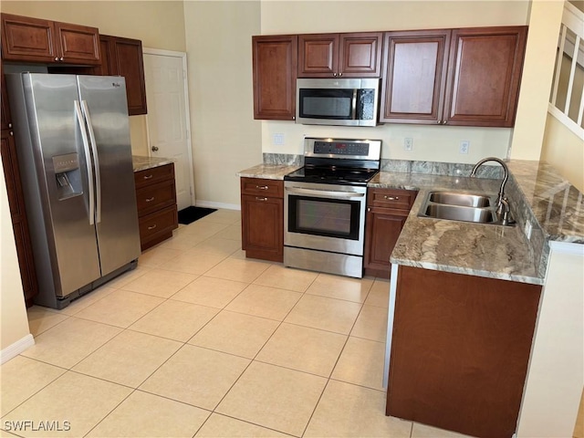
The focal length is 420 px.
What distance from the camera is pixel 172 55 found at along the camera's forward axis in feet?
17.7

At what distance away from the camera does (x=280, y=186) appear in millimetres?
3852

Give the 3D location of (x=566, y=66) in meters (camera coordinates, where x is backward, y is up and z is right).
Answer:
(-3.71, 1.33, 2.39)

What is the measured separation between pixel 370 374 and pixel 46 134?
2639 millimetres

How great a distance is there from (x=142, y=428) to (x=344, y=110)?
2871 mm

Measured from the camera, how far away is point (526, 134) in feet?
11.0

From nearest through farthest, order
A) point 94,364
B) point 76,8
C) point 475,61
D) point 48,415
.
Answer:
1. point 48,415
2. point 94,364
3. point 475,61
4. point 76,8

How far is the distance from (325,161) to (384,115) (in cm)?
74

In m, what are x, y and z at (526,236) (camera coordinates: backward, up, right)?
(-2.11, -0.09, 1.17)

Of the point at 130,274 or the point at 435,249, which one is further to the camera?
the point at 130,274

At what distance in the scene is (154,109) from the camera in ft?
17.1

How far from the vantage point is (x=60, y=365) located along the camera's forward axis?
259cm

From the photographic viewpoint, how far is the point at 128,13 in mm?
4641

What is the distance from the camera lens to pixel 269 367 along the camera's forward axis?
8.48 ft

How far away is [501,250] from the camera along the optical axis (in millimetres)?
2059

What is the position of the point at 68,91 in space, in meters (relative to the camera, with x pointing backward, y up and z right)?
(-3.00, 0.90, -1.58)

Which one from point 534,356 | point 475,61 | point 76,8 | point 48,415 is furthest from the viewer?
point 76,8

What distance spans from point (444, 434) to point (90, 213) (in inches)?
112

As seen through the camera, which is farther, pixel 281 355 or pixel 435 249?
pixel 281 355

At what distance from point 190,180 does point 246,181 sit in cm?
236

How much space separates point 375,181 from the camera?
11.9 ft

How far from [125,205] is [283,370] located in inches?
80.7

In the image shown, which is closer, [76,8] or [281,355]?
[281,355]
